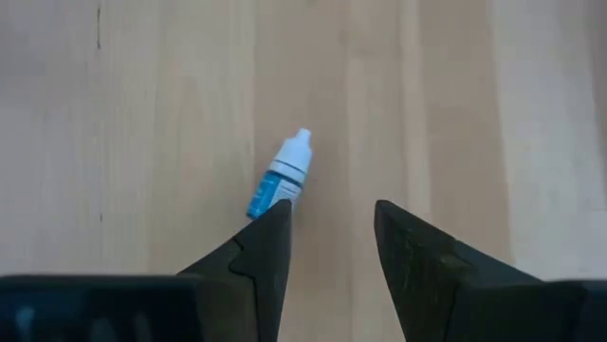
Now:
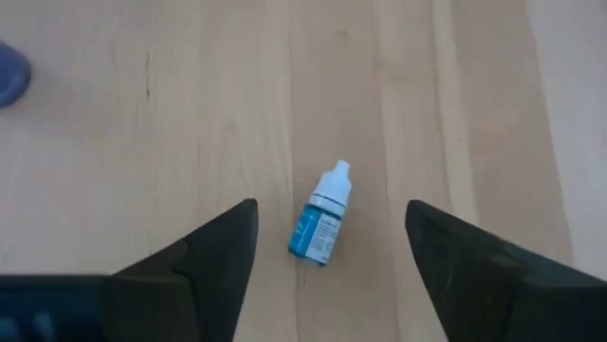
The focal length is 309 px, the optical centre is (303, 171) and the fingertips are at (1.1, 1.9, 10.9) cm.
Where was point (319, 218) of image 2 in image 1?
[278, 183]
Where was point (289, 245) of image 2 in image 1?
[248, 210]
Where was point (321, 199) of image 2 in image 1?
[282, 165]
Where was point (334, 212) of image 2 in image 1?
[294, 178]
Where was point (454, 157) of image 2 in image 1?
[412, 134]
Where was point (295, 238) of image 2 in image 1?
[254, 203]
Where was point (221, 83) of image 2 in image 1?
[180, 40]
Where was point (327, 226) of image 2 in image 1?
[287, 192]
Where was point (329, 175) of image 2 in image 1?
[291, 142]
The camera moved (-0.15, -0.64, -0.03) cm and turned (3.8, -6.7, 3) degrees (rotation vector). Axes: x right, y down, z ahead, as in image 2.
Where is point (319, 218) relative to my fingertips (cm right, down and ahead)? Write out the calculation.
In image 1: (278, 183)
Lens distortion: small
Corrected for the turn = (278, 183) rotated by (-3.8, 6.7, -3) degrees = (315, 204)
Parallax in y = 204 - 218 = -14 px
Pixels from centre = 204 - 171 = 33 px
Depth = (focal length × move down - pixels from centre × move ahead) / parallax = (309 × (-0.64) - 33 × (-0.03)) / (-14) = (-197.76 - (-0.99)) / (-14) = -196.77 / (-14) = 14.1 cm
Right of the camera = (x - centre x) × depth / focal length = (319 - 303) × 14.1 / 309 = 0.7 cm
Down from the camera = (y - centre y) × depth / focal length = (218 - 171) × 14.1 / 309 = 2.1 cm
Offset = (right, down, depth) - fingertips = (0.7, 2.1, 14.1) - (1.1, 1.9, 10.9) = (-0.4, 0.2, 3.2) cm
Between the fingers? no
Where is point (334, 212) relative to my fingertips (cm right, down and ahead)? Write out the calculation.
In image 1: (294, 178)
Lens distortion: small
Corrected for the turn = (294, 178) rotated by (-3.8, 6.7, -3) degrees = (331, 198)
Parallax in y = 198 - 212 = -14 px
Pixels from centre = 198 - 171 = 27 px
Depth = (focal length × move down - pixels from centre × move ahead) / parallax = (309 × (-0.64) - 27 × (-0.03)) / (-14) = (-197.76 - (-0.81)) / (-14) = -196.95 / (-14) = 14.1 cm
Right of the camera = (x - centre x) × depth / focal length = (334 - 303) × 14.1 / 309 = 1.4 cm
Down from the camera = (y - centre y) × depth / focal length = (212 - 171) × 14.1 / 309 = 1.9 cm
Offset = (right, down, depth) - fingertips = (1.4, 1.9, 14.1) - (1.1, 1.9, 10.9) = (0.3, 0.0, 3.2) cm
Between the fingers? no
